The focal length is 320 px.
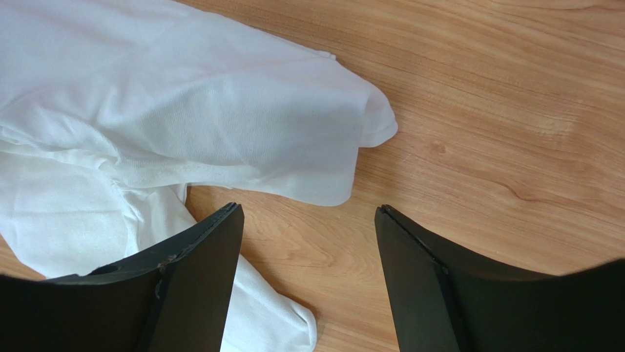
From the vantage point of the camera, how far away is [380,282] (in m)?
0.215

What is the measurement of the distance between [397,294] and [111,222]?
7.39 inches

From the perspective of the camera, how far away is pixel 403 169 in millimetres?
199

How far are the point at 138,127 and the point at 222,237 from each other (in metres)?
0.085

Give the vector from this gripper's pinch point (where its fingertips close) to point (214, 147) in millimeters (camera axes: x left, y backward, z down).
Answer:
(48, -13, -31)

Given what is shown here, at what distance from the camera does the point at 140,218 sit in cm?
20.2

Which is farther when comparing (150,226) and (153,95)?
(150,226)

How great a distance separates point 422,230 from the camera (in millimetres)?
109

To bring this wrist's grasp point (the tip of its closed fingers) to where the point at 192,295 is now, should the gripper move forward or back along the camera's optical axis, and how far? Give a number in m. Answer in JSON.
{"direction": "back", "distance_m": 0.058}

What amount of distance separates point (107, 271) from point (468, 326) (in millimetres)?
83

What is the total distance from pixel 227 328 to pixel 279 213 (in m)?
0.101

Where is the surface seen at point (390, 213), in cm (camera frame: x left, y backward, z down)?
(-3.4, -12.9, 1.6)

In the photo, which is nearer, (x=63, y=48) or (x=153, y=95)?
(x=153, y=95)

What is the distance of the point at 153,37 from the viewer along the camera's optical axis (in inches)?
6.96

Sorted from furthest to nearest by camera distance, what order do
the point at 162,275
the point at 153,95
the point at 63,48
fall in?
the point at 63,48 > the point at 153,95 > the point at 162,275

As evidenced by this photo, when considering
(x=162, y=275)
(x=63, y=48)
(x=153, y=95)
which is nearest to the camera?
(x=162, y=275)

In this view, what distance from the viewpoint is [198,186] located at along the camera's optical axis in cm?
21.9

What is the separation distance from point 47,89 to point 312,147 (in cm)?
15.5

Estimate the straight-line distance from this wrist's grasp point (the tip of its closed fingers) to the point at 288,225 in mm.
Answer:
70

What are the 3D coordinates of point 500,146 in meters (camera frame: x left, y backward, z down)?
(-0.116, -0.189, -0.017)

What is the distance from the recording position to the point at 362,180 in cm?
20.4

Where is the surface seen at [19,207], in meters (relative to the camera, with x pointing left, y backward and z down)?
(0.184, -0.198, 0.021)

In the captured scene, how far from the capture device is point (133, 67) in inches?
6.81

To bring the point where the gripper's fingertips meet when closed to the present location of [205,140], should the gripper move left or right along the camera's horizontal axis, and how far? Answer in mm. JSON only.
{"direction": "left", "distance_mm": 52}

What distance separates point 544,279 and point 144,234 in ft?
0.703

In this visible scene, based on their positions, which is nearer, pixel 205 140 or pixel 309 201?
pixel 205 140

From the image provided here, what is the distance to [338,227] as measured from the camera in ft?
0.695
